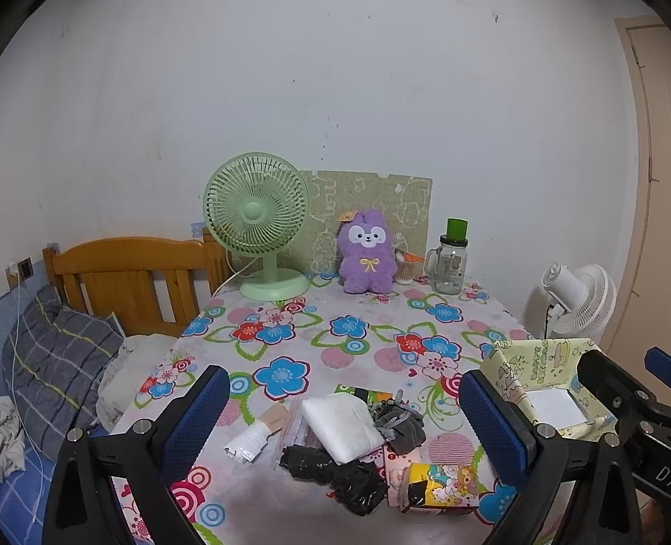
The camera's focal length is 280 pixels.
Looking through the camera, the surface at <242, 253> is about 23 inches away.
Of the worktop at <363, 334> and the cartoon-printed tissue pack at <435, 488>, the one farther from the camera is the worktop.
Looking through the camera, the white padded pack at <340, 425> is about 9 inches away.
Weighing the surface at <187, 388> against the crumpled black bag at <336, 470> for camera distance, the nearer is the crumpled black bag at <336, 470>.
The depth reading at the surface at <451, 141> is 27 inches.
